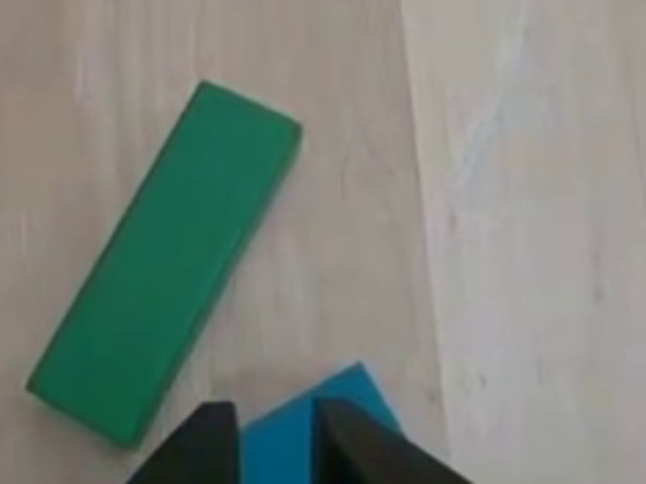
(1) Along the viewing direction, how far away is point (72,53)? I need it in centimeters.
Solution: 20.1
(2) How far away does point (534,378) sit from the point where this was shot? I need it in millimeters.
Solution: 189
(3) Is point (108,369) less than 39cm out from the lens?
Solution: Yes.
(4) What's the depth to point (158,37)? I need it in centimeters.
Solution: 20.4
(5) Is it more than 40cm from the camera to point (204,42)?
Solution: No.
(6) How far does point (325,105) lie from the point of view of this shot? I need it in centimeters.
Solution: 20.2
